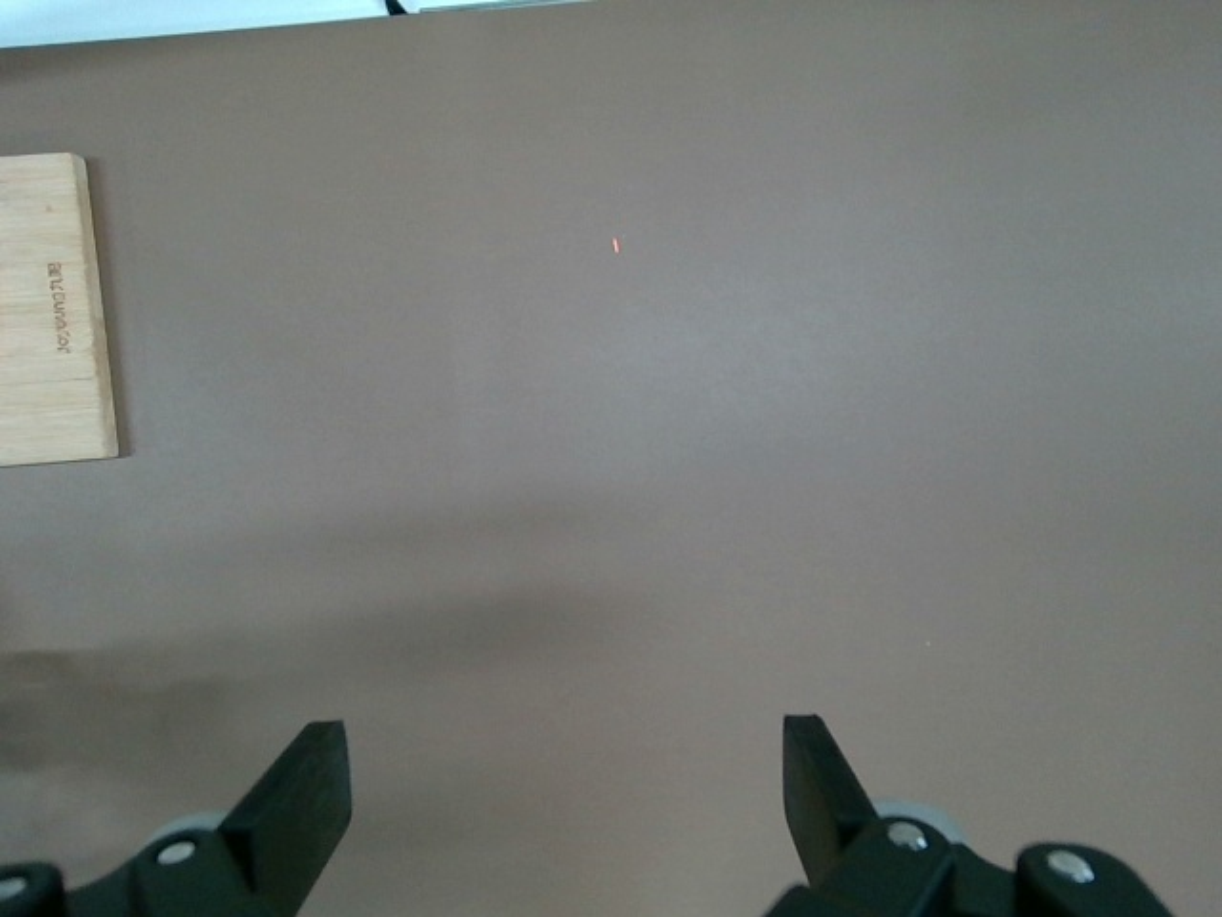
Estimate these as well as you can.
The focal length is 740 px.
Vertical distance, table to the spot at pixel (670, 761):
0.0 cm
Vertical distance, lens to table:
59.4 cm
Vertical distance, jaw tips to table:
43.4 cm
